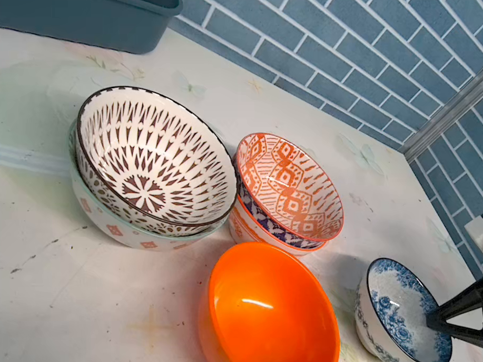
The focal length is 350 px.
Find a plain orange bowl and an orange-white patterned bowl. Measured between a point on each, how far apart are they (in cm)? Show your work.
Plain orange bowl: at (268, 320), depth ≈ 29.3 cm
Orange-white patterned bowl: at (285, 184), depth ≈ 37.2 cm
Difference across the image ≈ 11.3 cm
Depth difference = 37.2 − 29.3 = 7.9 cm
Distance = √(difference across the image² + depth difference²) = √(11.3² + 7.9²) = 13.8 cm
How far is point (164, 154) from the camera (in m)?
0.30
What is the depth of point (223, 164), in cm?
29.4
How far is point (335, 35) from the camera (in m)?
0.62
